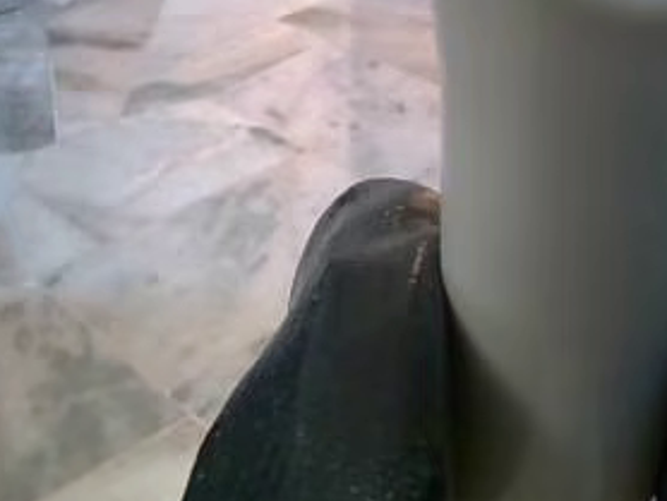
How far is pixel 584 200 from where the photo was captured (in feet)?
0.20

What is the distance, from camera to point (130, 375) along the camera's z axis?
113.9 centimetres

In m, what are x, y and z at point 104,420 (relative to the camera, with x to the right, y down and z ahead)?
(-0.236, 0.176, 1.088)

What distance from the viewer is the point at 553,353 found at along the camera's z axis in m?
0.07

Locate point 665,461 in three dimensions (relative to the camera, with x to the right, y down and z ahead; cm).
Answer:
(2.8, 1.8, 8.0)

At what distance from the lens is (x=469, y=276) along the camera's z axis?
7.0 cm

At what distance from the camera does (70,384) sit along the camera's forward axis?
3.713ft

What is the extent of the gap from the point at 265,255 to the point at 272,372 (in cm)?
122.5

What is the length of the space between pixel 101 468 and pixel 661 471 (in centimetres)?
100.8

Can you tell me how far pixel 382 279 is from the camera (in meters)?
0.07

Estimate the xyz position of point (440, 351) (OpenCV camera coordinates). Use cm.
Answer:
(0.8, 0.7, 7.0)

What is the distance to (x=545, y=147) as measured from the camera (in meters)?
0.06

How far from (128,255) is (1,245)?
0.17m

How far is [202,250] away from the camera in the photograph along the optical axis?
1.31 m

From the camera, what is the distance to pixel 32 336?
1.20m
